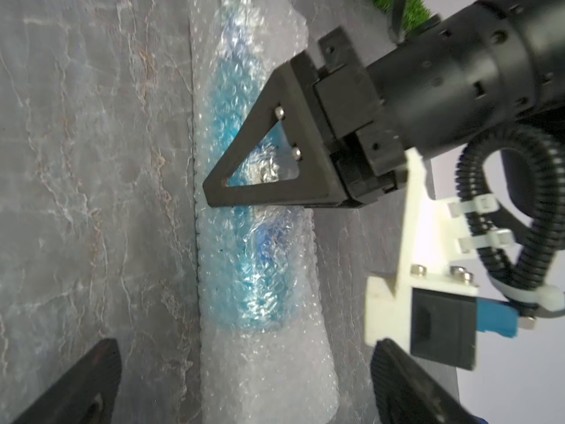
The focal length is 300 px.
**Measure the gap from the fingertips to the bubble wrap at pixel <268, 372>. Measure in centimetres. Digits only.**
9.3

